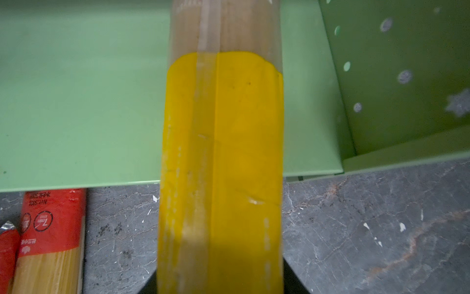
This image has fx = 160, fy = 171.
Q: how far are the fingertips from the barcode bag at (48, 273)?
220 millimetres in a straight line.
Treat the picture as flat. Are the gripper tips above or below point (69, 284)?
The gripper tips appear above point (69, 284) in the picture.
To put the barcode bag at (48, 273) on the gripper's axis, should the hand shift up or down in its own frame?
Go down.
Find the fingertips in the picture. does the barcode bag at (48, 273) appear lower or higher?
In the picture, the barcode bag at (48, 273) appears lower than the fingertips.
